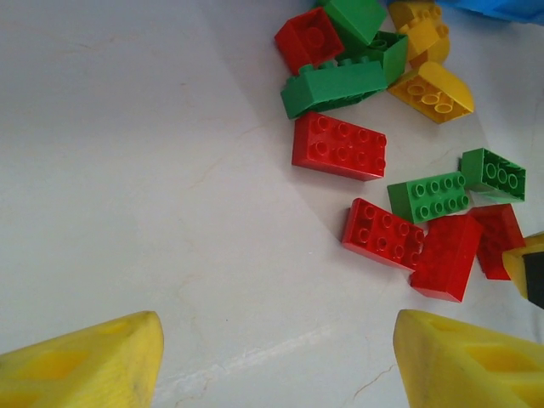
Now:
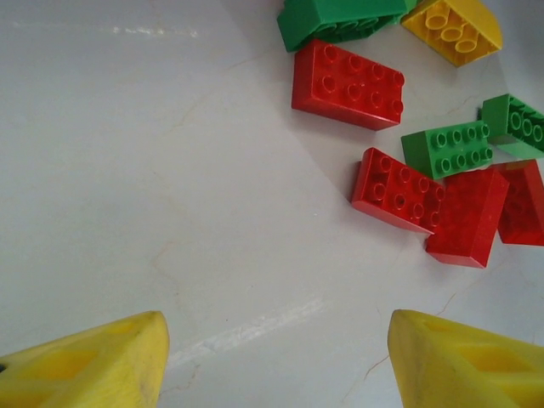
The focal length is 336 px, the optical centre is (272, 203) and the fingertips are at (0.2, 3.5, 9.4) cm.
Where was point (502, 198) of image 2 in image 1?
[476, 240]
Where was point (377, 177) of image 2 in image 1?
[363, 222]
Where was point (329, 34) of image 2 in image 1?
[323, 105]
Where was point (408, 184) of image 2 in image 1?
[390, 228]
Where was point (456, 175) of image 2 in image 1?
[435, 220]
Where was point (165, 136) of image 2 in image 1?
[188, 190]
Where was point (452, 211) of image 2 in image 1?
[433, 251]
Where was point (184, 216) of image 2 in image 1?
[201, 254]
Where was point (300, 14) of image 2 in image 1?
[299, 92]
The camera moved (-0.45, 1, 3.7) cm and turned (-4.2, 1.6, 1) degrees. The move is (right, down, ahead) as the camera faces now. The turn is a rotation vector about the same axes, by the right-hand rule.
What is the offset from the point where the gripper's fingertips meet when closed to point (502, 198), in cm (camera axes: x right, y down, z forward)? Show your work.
Match in image 1: (476, 240)
Lens distortion: small
Without the rotation = (476, 240) rotated by (4.2, -1.6, -1) degrees = (463, 211)
Parallax in x = 463 − 502 = -39 px
Pixels from centre = 463 − 272 = 191 px
Depth = (focal length × move right − pixels from centre × move ahead) ÷ parallax = (336 × (-0.45) − 191 × 3.7) ÷ (-39) = (-151.2 − 706.7) ÷ (-39) = -857.9 ÷ (-39) = 22.0 cm
Right of the camera ≈ 15.3 cm
Down from the camera ≈ -0.3 cm
Offset = (right, down, depth) − fingertips = (15.3, -0.3, 22.0) − (0.2, 3.5, 9.4) = (15.1, -3.8, 12.6) cm
Would closing now pinch that exact spot? no
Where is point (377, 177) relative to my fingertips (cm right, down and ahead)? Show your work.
Match in image 1: (363, 222)
Lens distortion: small
Without the rotation = (363, 222) rotated by (4.2, -1.6, -1) degrees = (353, 196)
Parallax in x = 353 − 377 = -24 px
Pixels from centre = 353 − 272 = 81 px
Depth = (focal length × move right − pixels from centre × move ahead) ÷ parallax = (336 × (-0.45) − 81 × 3.7) ÷ (-24) = (-151.2 − 299.7) ÷ (-24) = -450.9 ÷ (-24) = 18.8 cm
Right of the camera = (x − centre x) × depth ÷ focal length = (377 − 272) × 18.8 ÷ 336 = 5.9 cm
Down from the camera = (y − centre y) × depth ÷ focal length = (177 − 203) × 18.8 ÷ 336 = -1.5 cm
Offset = (right, down, depth) − fingertips = (5.9, -1.5, 18.8) − (0.2, 3.5, 9.4) = (5.7, -5.0, 9.4) cm
Would closing now pinch that exact spot? no
